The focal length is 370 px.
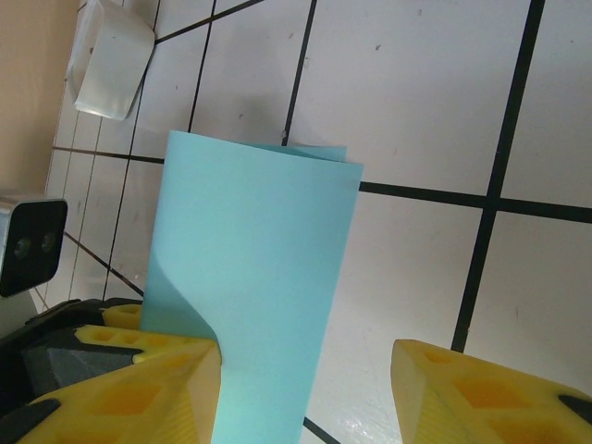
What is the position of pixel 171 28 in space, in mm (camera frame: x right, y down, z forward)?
(-99, -158, 290)

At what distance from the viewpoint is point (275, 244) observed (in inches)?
6.39

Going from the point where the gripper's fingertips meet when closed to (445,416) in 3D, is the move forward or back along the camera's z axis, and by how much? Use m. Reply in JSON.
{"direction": "back", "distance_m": 0.033}

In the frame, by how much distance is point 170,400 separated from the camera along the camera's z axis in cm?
6.4

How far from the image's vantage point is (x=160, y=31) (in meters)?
0.304

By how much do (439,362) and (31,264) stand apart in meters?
0.180

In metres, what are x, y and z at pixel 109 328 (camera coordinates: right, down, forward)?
(-0.085, 0.047, 0.166)

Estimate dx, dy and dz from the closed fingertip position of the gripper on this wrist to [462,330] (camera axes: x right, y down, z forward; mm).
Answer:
(50, -2, 20)

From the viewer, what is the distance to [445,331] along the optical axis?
11.7 cm

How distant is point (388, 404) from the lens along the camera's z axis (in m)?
0.127

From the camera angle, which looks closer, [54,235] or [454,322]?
[454,322]

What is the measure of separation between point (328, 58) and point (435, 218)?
0.091 meters

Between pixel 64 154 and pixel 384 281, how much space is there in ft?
1.656

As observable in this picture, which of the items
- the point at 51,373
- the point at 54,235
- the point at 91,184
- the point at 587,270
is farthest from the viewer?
the point at 91,184

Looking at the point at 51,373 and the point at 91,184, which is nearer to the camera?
the point at 51,373

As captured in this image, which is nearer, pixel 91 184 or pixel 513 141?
pixel 513 141

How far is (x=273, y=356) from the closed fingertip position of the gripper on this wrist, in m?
0.074

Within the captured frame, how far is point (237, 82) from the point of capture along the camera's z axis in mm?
215

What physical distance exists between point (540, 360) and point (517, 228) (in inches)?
1.44

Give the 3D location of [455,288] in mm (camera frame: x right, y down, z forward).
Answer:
(51, 20, 116)

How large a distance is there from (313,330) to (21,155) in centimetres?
61.8

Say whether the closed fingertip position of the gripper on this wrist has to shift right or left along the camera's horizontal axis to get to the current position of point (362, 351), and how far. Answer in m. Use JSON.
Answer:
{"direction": "right", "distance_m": 0.023}

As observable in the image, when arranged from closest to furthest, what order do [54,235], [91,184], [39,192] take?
[54,235]
[91,184]
[39,192]

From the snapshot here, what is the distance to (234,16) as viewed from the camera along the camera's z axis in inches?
8.88

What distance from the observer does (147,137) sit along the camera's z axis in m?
0.299

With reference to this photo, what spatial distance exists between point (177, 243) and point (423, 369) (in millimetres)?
126

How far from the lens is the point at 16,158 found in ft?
1.843
